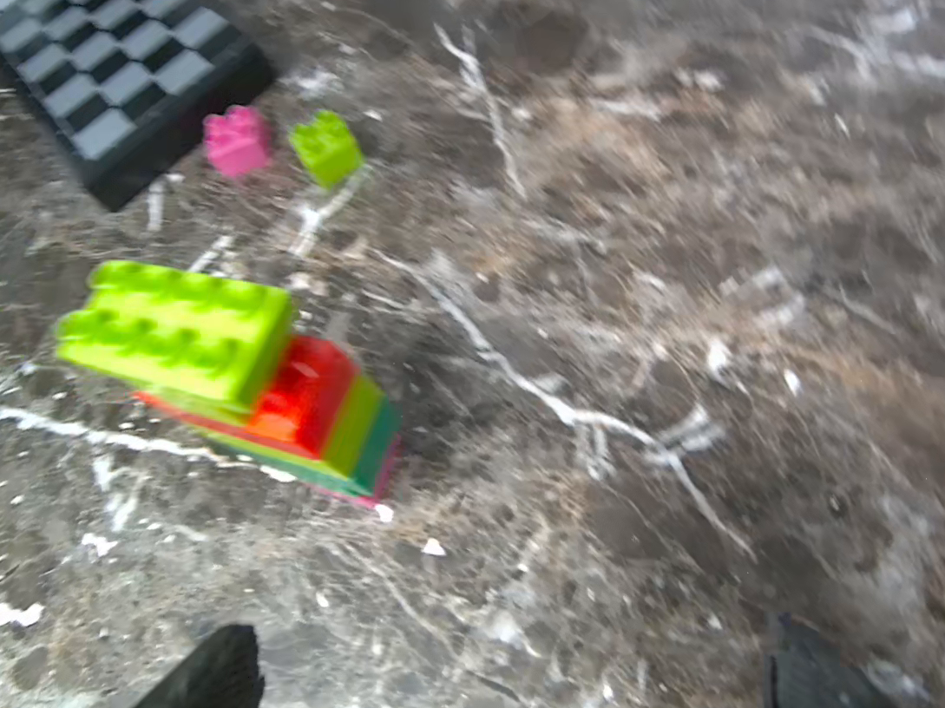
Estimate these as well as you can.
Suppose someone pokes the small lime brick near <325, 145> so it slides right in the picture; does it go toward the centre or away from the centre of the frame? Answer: Toward the centre
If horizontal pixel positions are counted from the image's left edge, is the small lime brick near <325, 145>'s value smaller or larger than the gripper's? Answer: Smaller
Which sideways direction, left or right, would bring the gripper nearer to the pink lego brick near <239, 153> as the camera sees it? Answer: Left
